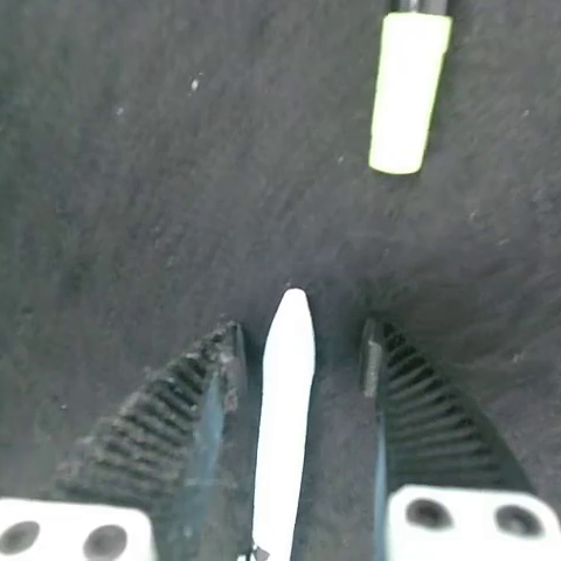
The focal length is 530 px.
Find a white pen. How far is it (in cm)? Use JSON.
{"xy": [285, 399], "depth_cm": 12.0}
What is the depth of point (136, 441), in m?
0.09
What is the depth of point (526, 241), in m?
0.11
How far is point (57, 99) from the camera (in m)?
0.10
